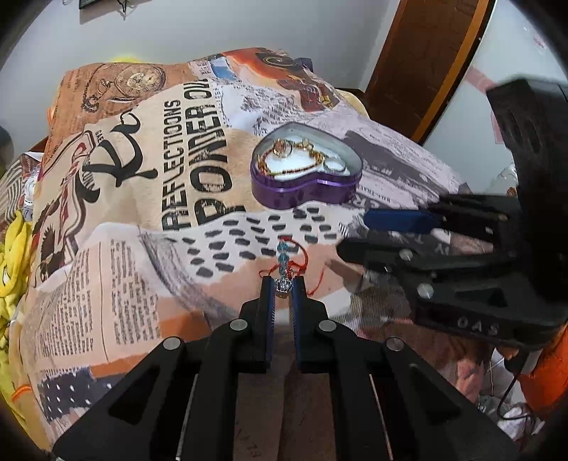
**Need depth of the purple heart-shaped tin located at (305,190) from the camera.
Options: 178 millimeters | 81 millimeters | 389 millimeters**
178 millimeters

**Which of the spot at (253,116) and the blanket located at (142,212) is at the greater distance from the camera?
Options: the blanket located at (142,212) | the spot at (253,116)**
the spot at (253,116)

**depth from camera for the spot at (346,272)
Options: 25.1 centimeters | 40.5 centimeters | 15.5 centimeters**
15.5 centimeters

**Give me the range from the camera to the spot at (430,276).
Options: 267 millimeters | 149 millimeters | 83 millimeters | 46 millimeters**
83 millimeters

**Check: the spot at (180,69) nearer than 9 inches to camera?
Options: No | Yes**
No

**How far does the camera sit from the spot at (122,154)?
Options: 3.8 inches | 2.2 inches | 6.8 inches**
6.8 inches

